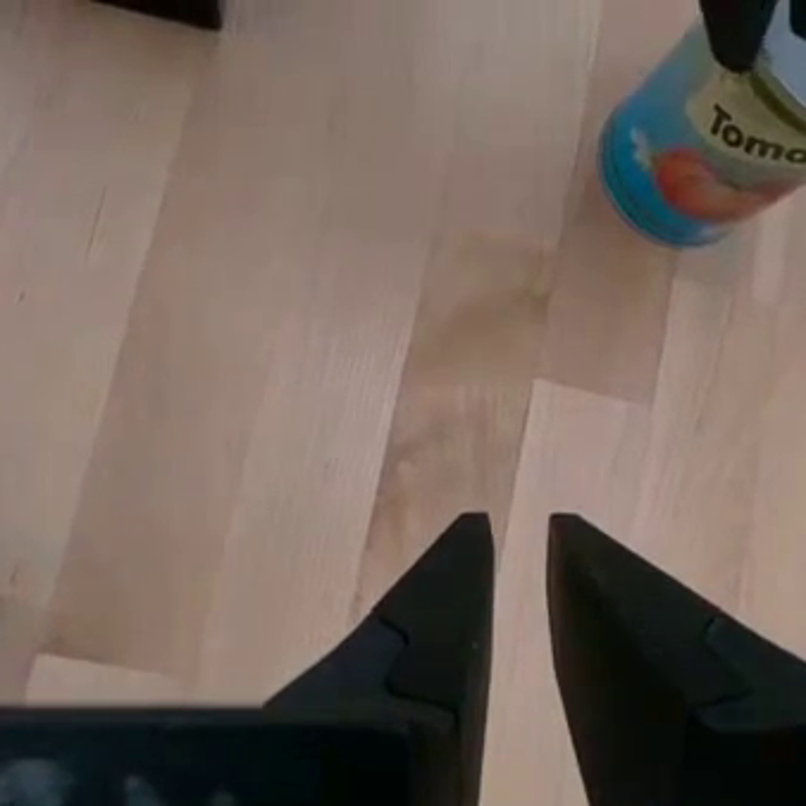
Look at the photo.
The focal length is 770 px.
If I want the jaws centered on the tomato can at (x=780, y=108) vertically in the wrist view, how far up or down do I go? You need 0.064 m up.
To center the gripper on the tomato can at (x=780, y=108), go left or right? Confirmed: right.
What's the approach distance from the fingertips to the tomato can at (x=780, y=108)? Around 0.132 m forward.
